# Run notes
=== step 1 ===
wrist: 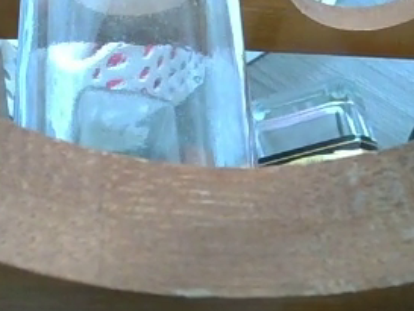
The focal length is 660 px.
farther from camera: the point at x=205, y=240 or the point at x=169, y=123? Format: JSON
{"answer": "point at x=169, y=123"}
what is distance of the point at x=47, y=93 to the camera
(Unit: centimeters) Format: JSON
{"answer_cm": 11.1}
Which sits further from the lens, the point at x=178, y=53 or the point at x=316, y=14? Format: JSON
{"answer": "point at x=316, y=14"}
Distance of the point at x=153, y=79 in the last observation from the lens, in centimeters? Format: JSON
{"answer_cm": 11.2}
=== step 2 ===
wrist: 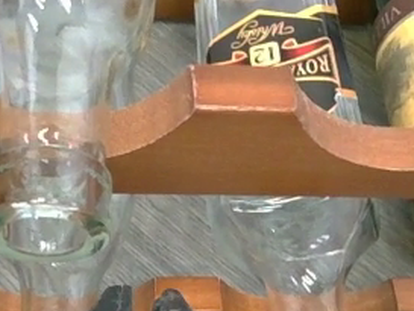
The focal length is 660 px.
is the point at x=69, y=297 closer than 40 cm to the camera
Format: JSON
{"answer": true}
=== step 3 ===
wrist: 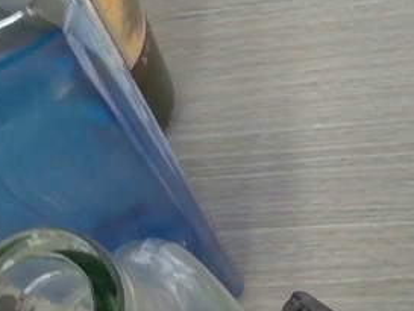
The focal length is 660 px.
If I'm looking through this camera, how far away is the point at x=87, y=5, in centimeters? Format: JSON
{"answer_cm": 11.8}
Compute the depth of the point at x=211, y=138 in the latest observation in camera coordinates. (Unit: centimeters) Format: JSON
{"answer_cm": 39.0}
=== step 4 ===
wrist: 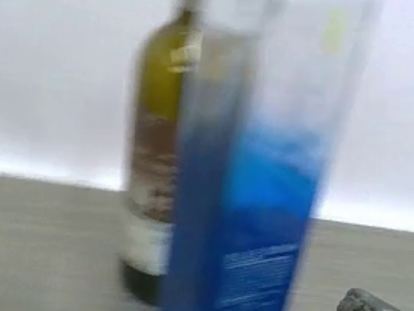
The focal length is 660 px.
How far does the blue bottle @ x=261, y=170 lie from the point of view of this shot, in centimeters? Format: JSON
{"answer_cm": 32.0}
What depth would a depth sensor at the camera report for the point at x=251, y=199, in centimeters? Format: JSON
{"answer_cm": 32.7}
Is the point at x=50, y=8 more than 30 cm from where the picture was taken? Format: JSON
{"answer": true}
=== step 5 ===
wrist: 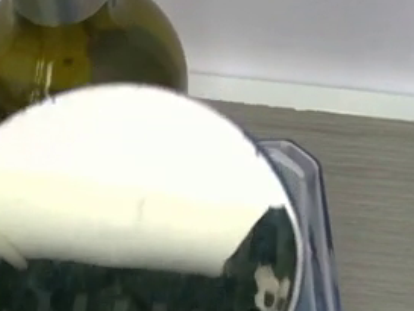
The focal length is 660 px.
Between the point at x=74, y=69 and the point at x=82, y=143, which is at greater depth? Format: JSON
{"answer": "point at x=74, y=69"}
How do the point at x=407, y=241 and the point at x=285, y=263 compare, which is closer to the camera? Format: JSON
{"answer": "point at x=285, y=263"}
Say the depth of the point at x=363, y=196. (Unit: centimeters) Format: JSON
{"answer_cm": 41.2}
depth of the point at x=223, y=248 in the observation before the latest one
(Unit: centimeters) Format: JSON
{"answer_cm": 33.9}
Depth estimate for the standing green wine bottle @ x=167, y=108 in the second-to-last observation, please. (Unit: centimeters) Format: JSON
{"answer_cm": 41.5}
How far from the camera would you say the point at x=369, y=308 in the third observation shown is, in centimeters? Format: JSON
{"answer_cm": 34.4}
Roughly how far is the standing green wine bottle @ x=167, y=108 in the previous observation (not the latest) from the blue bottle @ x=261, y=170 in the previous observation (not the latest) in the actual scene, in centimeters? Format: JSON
{"answer_cm": 11.4}
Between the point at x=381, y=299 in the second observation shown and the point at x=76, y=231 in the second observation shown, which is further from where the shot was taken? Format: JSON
{"answer": "point at x=381, y=299 in the second observation shown"}
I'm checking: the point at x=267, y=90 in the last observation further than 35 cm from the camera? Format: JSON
{"answer": true}
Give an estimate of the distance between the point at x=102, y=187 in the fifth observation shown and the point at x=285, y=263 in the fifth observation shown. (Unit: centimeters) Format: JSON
{"answer_cm": 2.8}
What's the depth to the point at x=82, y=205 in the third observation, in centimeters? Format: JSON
{"answer_cm": 16.3}
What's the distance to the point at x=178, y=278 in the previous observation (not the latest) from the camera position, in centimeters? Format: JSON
{"answer_cm": 38.3}
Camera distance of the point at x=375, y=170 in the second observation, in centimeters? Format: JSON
{"answer_cm": 18.1}
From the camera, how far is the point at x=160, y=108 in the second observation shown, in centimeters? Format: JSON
{"answer_cm": 16.6}
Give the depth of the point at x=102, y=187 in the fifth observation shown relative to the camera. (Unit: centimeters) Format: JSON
{"answer_cm": 9.3}
